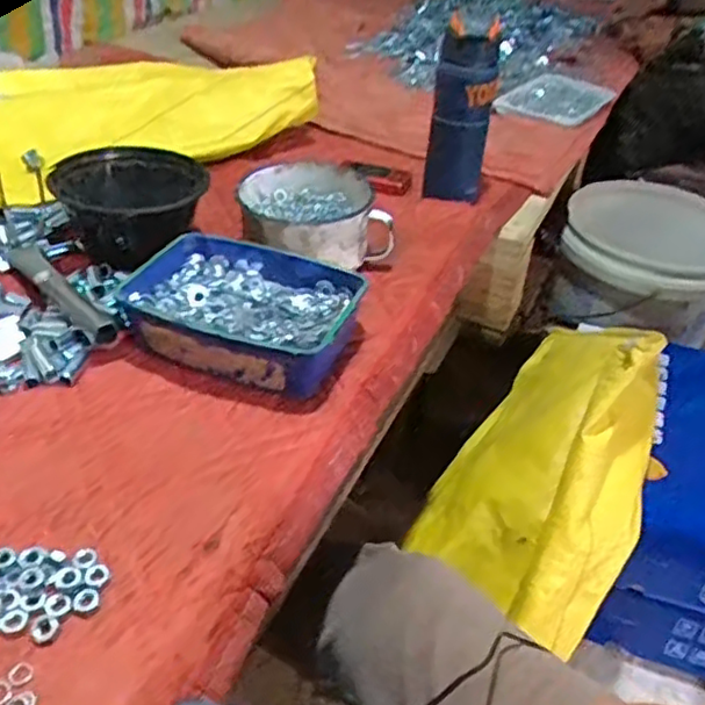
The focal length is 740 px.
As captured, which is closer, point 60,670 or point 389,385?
point 60,670

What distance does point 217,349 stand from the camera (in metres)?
0.638

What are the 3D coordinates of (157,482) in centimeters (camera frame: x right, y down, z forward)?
(-15.3, 10.2, 57.9)

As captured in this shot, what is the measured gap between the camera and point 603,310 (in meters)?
1.269

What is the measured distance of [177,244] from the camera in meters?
0.744

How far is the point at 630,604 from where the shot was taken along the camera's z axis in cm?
96.4

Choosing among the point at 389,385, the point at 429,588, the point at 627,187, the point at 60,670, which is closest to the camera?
the point at 60,670

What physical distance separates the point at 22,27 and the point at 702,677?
1485mm

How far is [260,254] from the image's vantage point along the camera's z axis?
0.736m

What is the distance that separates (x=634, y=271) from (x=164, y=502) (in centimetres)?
88.3

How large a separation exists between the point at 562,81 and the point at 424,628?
3.605 ft

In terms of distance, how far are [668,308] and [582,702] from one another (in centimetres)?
78.7

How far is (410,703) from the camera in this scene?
601 millimetres

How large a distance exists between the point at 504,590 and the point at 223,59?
1.051 metres

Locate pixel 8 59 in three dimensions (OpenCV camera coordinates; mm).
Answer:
(-555, -473, 1185)

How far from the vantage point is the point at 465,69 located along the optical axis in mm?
876

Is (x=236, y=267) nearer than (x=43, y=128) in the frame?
Yes

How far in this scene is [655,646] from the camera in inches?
39.23

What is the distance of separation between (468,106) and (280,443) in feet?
1.663

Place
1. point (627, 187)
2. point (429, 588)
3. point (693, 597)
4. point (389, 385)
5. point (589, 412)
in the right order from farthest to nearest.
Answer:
point (627, 187) > point (693, 597) > point (589, 412) > point (389, 385) > point (429, 588)

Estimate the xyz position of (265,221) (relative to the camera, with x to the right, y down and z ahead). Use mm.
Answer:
(-90, -135, 759)

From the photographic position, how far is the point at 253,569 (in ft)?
1.745
